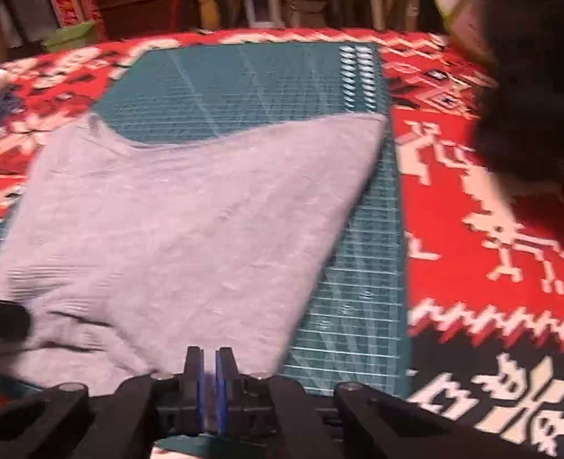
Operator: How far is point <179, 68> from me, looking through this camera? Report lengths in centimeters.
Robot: 44 centimeters
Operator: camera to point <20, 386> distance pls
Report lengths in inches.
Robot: 7 inches
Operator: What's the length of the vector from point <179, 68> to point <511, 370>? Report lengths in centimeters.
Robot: 43 centimeters
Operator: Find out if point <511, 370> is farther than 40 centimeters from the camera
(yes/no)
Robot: no
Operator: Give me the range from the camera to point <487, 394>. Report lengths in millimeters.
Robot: 174 millimeters
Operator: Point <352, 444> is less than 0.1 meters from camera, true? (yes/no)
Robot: yes
